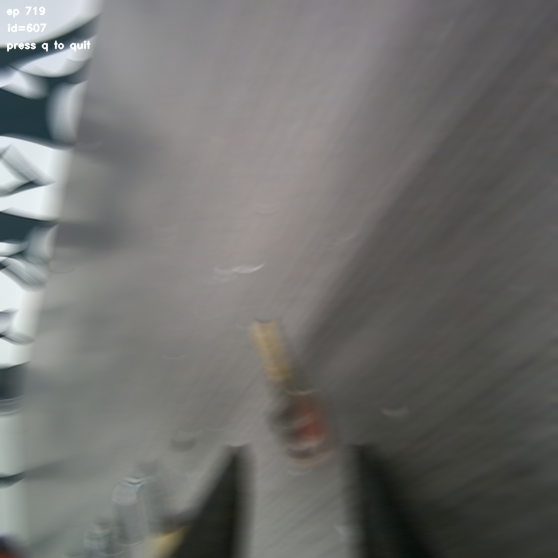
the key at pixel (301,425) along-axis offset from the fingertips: 1.9 centimeters
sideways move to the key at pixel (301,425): Right: 0.2 centimeters
